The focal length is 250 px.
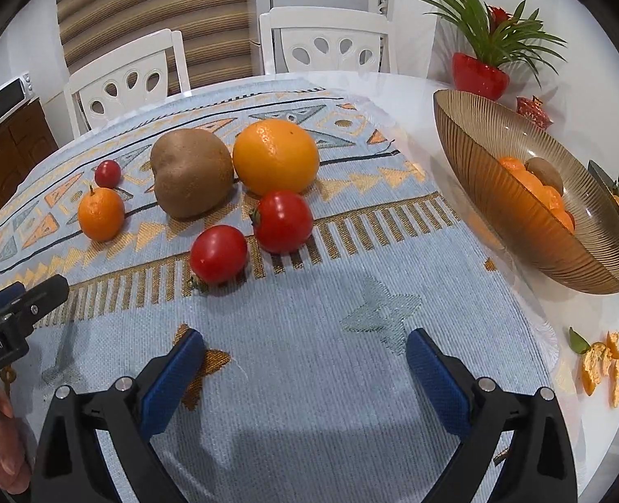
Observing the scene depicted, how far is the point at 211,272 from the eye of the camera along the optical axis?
0.115m

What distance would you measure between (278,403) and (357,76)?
566 millimetres

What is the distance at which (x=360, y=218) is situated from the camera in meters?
0.155

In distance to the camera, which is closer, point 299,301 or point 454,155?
point 299,301

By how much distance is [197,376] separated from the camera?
98 mm

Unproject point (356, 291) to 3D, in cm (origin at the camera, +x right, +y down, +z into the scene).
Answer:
(2.4, 2.0, 12.7)

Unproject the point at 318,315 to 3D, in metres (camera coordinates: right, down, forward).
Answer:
(0.004, 0.031, 0.119)

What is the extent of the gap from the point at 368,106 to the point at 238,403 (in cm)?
32.2

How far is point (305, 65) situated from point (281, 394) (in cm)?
66.4

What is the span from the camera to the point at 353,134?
0.221m

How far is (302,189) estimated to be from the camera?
161 millimetres

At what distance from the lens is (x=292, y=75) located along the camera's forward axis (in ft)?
1.371

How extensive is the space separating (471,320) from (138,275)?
19.7cm

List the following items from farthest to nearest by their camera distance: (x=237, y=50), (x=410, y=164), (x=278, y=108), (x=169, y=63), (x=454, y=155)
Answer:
(x=237, y=50) → (x=169, y=63) → (x=278, y=108) → (x=410, y=164) → (x=454, y=155)

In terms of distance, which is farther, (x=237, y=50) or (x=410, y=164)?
(x=237, y=50)

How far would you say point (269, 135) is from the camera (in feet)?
0.463

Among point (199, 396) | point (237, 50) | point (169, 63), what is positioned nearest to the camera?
point (199, 396)

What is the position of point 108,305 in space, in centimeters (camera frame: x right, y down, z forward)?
(-12.3, 3.2, 11.6)

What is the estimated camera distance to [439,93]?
0.184 meters

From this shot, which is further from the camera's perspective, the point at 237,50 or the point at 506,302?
the point at 237,50

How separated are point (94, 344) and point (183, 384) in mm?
80

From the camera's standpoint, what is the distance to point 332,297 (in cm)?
12.5

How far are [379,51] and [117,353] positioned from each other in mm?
791
